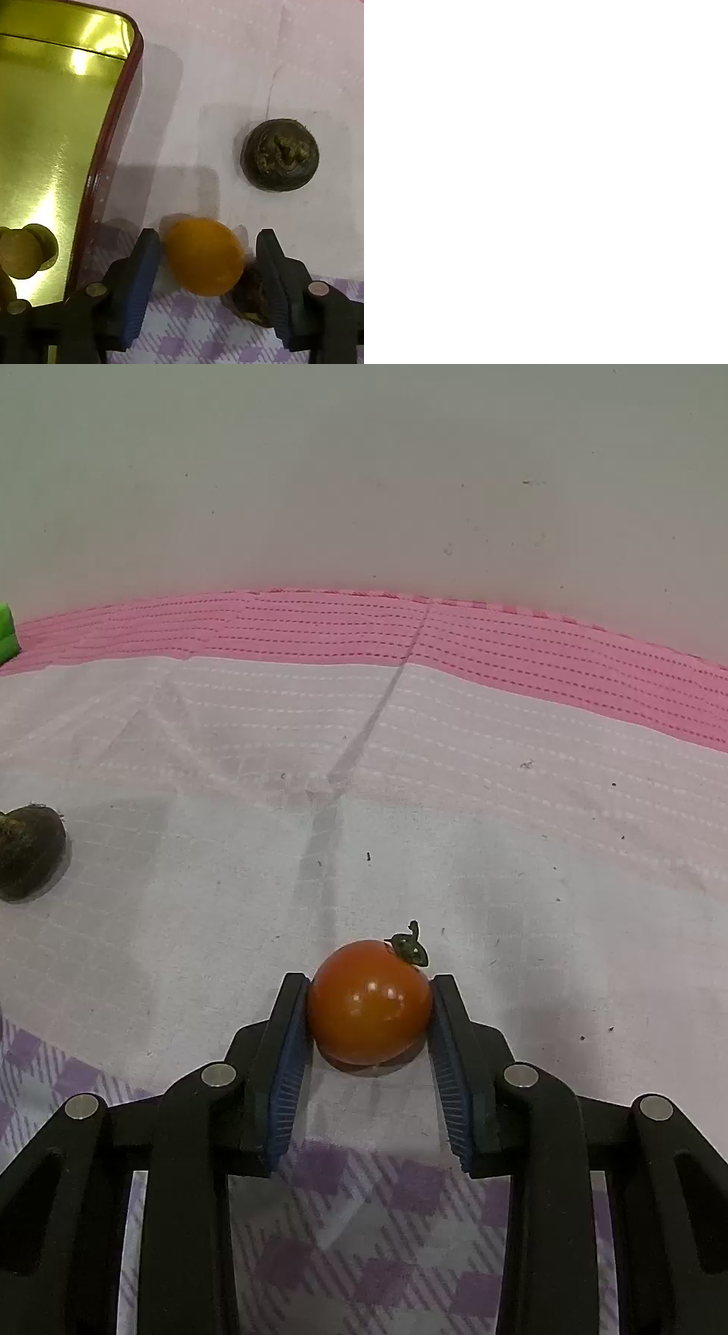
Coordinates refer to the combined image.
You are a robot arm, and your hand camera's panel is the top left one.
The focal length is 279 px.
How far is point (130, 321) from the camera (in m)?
0.072
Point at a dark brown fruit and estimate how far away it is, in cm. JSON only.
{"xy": [250, 297], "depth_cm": 13.0}
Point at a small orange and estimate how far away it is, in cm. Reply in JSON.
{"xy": [205, 258], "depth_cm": 11.8}
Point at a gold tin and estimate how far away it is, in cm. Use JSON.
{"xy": [46, 129], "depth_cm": 13.3}
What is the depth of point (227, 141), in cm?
15.7
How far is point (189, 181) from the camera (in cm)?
14.9
